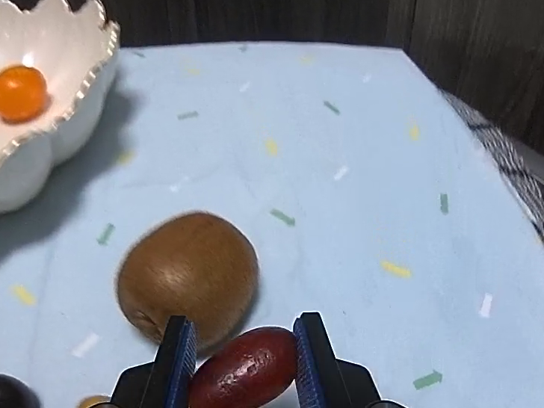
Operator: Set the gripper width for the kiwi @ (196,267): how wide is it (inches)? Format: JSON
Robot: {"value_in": 2}
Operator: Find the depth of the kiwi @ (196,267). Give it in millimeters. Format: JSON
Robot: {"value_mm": 174}
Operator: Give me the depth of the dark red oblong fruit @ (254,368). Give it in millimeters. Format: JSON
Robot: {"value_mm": 99}
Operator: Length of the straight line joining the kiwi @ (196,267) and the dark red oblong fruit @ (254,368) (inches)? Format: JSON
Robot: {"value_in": 3}
